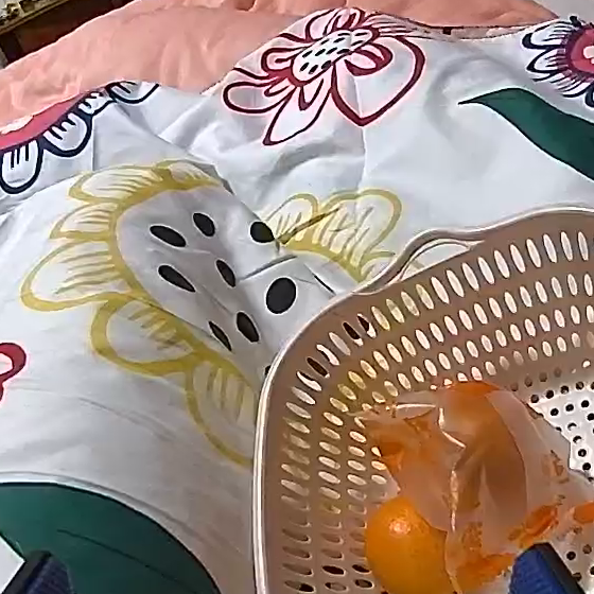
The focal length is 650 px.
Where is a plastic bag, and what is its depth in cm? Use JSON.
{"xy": [482, 466], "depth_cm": 21.1}
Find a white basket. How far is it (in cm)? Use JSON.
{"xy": [563, 308], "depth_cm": 25.0}
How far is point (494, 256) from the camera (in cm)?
24.6
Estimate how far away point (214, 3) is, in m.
0.94
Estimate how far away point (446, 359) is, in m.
0.28
